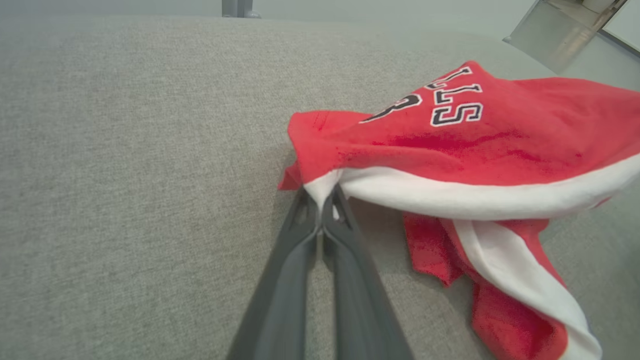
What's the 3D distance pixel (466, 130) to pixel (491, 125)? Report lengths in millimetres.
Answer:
14
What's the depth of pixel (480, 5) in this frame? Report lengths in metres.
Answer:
0.848
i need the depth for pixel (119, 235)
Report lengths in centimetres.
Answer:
12.7
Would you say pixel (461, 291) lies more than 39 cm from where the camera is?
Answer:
No
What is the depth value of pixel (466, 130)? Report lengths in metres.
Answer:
0.131
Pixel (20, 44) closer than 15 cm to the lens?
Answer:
No
